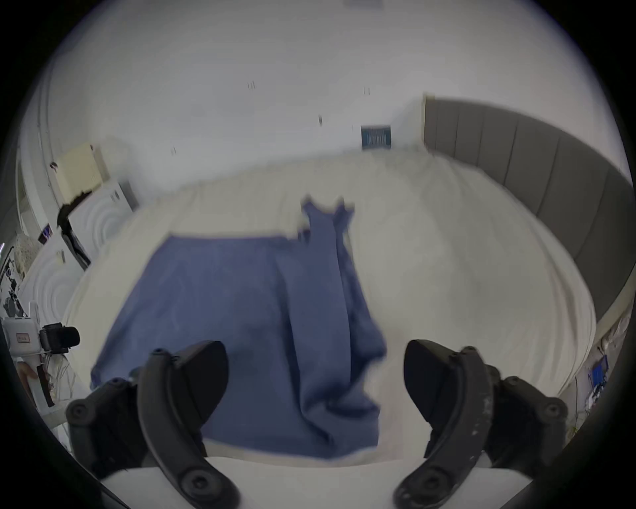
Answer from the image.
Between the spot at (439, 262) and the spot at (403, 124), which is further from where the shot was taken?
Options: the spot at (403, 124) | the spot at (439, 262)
the spot at (403, 124)

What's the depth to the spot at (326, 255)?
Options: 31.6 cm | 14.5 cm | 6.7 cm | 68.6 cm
31.6 cm

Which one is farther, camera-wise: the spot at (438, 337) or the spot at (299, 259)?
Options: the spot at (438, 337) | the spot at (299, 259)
the spot at (299, 259)

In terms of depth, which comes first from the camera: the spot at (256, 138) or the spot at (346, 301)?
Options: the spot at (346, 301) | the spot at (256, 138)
the spot at (346, 301)

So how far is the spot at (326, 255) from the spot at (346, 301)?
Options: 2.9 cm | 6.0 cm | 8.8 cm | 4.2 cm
8.8 cm

